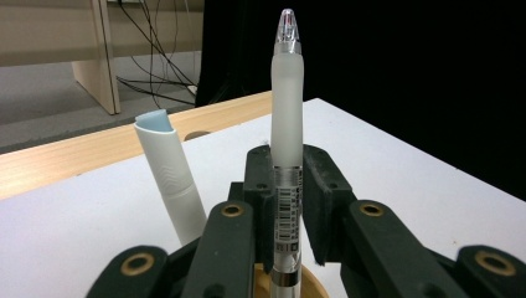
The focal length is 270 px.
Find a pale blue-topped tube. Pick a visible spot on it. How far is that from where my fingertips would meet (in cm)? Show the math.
Where the fingertips would meet: pixel (285, 167), depth: about 11.4 cm
Pale blue-topped tube: pixel (158, 135), depth: about 8.8 cm
Ahead = object depth - fingertip depth = 8.8 - 11.4 = -2.6 cm
Right of the fingertips: about -4.4 cm
Down from the fingertips: about -1.2 cm
Total distance = sqrt(ahead^2 + right^2 + down^2) = sqrt((-2.6)^2 + (-4.4)^2 + (-1.2)^2) = 5.2 cm
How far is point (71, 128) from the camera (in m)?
1.46
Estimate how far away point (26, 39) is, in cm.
118.6
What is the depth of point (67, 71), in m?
2.02
